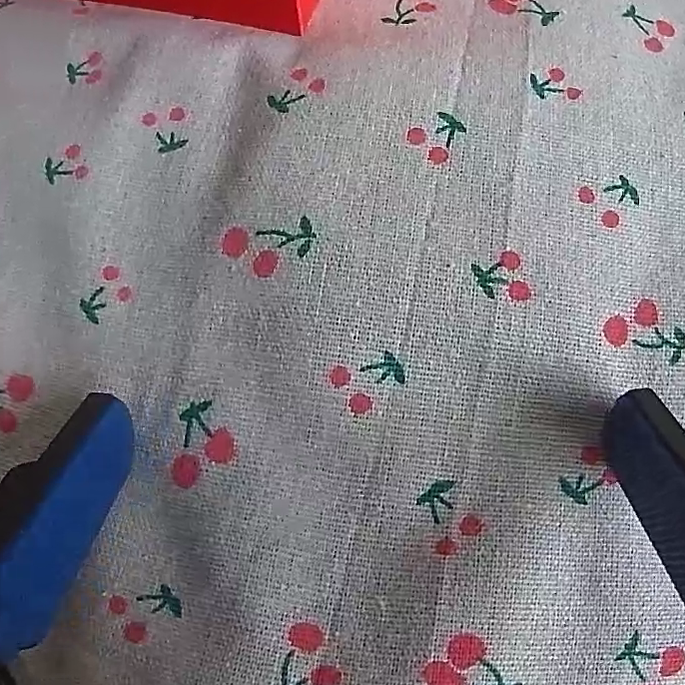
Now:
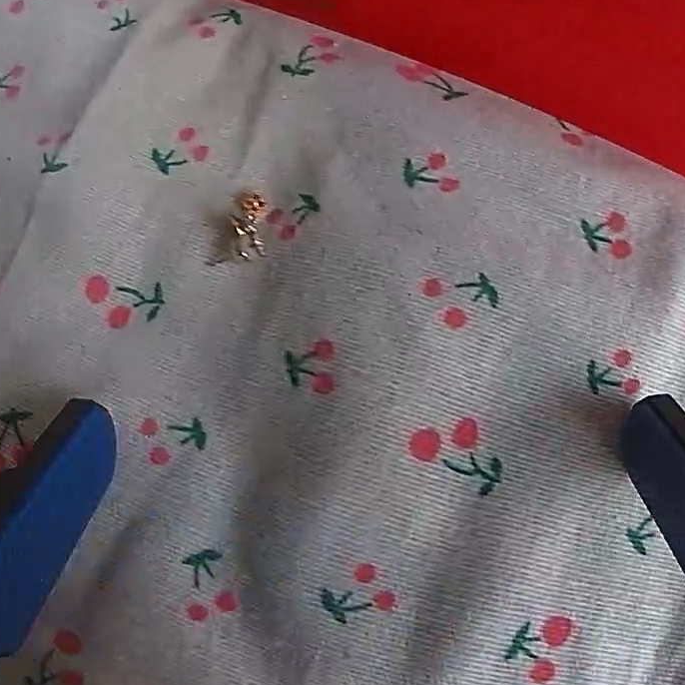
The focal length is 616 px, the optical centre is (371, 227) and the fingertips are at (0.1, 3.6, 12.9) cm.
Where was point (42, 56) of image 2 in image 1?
out of view
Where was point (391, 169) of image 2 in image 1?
out of view
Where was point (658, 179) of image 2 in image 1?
[145, 20]
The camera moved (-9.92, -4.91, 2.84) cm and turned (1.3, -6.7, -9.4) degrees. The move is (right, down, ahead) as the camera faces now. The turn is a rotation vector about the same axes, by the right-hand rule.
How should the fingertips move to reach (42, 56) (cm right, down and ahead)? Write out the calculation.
Same point in image 1: out of view, so can't triangulate
Depth by eye ≈ 14.5 cm
Right of the camera ≈ -8.9 cm
Down from the camera ≈ -4.6 cm
From the fingertips = (right, down, depth) − fingertips = (-8.9, -4.6, 14.5) − (0.1, 3.6, 12.9) = (-9.0, -8.2, 1.6) cm
If I closed now, would that point be between the fingertips? no
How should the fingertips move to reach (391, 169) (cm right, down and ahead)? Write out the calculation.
Same point in image 1: out of view, so can't triangulate
Depth by eye ≈ 13.2 cm
Right of the camera = (x − centre x) × depth / focal length = (391 − 371) × 13.2 / 616 = 0.4 cm
Down from the camera = (y − centre y) × depth / focal length = (169 − 227) × 13.2 / 616 = -1.2 cm
From the fingertips = (right, down, depth) − fingertips = (0.4, -1.2, 13.2) − (0.1, 3.6, 12.9) = (0.3, -4.8, 0.3) cm
If I closed now, would that point be between the fingertips? no
